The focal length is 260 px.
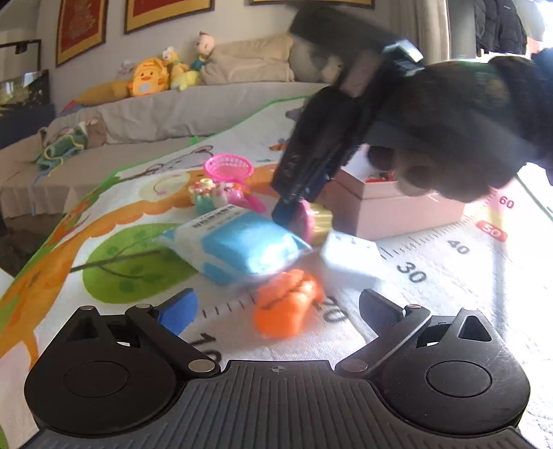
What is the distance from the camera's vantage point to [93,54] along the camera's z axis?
126.3cm

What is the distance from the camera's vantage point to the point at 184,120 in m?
1.236

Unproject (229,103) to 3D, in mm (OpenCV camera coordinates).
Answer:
(-238, -621, 1166)

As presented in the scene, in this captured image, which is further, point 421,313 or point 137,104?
point 137,104

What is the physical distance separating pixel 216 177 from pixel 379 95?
308 millimetres

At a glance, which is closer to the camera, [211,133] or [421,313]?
[421,313]

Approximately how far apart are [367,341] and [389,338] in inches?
4.13

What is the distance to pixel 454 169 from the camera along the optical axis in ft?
0.353

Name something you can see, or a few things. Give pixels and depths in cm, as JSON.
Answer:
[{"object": "play mat", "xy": [138, 213], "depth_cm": 32.6}, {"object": "orange pumpkin toy", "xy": [287, 304], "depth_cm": 15.7}]

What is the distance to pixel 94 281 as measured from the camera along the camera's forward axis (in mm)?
205

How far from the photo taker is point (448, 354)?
2.22 inches

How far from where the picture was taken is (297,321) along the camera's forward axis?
0.514ft

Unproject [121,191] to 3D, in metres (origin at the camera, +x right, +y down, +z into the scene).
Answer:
(-0.305, -0.071, 0.435)

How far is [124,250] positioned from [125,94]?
61.42 inches

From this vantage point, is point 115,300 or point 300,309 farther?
point 115,300

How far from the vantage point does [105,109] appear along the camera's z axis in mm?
1249

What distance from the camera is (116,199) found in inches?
15.75

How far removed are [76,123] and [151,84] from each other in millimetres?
642
